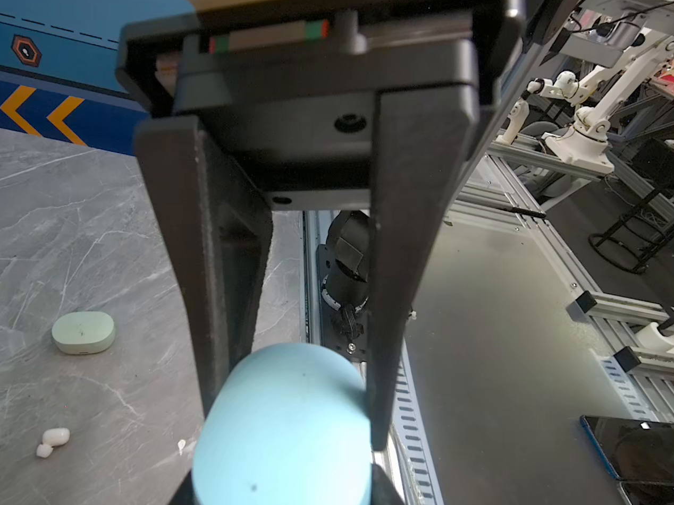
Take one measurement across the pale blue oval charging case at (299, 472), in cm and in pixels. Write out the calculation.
Real size ≈ 3.9 cm
Opposite edges: (192, 472), (370, 472)
Size in pixels = 370 - 192 = 178 px
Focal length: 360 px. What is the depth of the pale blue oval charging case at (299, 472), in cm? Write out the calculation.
Distance = focal length × real size / size in pixels = 360 × 3.9 / 178 = 7.9 cm
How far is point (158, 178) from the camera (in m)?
0.094
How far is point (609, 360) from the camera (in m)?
0.576
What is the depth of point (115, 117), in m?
0.672
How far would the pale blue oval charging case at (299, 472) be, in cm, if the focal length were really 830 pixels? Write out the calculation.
Distance = focal length × real size / size in pixels = 830 × 3.9 / 178 = 18.2 cm
